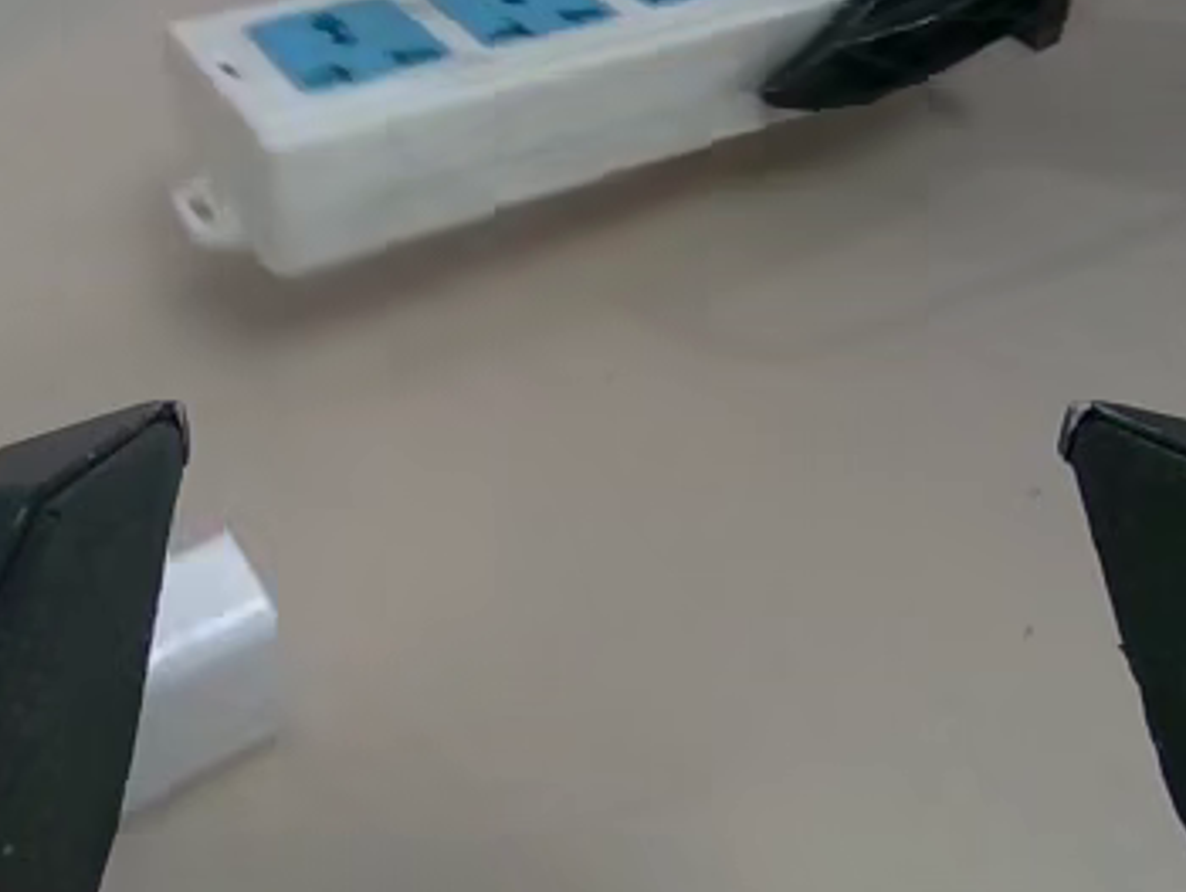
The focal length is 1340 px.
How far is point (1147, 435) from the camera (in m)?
0.09
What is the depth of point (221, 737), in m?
0.21
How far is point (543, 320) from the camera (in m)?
0.31
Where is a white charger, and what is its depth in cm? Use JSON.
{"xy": [371, 117], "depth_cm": 26.7}
